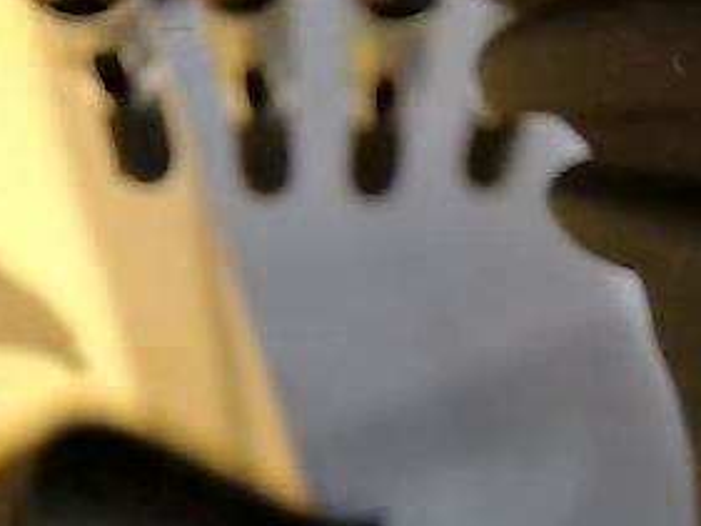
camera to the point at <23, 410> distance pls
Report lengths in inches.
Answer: 7.0 inches
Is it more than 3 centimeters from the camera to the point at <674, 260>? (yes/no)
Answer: Yes
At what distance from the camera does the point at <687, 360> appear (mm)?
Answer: 74 millimeters
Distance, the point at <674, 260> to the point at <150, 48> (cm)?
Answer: 9.7 centimeters
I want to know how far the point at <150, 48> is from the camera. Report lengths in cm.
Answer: 13.2 centimeters
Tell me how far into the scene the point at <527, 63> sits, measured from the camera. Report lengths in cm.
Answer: 7.1 centimeters
